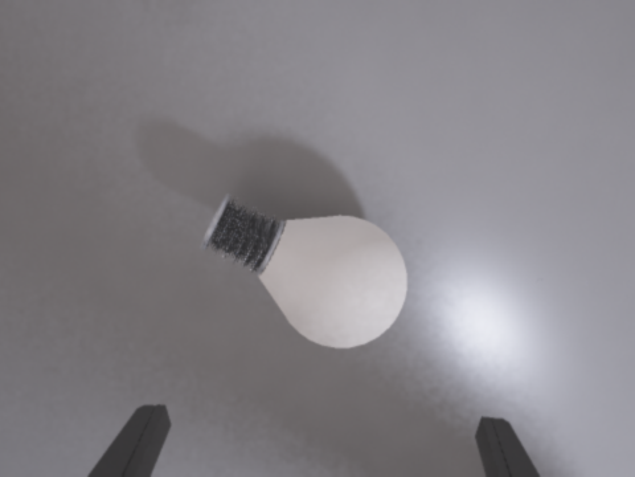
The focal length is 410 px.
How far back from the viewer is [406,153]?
0.188m

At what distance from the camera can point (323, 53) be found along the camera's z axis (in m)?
0.172

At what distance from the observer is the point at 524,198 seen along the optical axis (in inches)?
7.78

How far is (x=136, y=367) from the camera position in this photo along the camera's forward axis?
22.3 cm

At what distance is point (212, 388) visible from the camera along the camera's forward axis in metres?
0.230

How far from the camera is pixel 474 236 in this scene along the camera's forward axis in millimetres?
204

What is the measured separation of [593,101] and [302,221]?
0.147m

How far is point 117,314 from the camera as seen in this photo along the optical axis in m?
0.211

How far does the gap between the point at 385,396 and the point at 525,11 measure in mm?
207

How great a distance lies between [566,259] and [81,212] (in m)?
0.242

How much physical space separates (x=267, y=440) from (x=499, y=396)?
141mm

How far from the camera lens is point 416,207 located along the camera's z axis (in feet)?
0.648

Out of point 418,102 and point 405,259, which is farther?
point 405,259

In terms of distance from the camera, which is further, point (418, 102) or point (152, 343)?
point (152, 343)

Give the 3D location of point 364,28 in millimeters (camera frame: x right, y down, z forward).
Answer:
(20, -88, 170)

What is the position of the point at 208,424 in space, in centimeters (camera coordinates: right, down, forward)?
(-6.2, 10.6, 23.8)
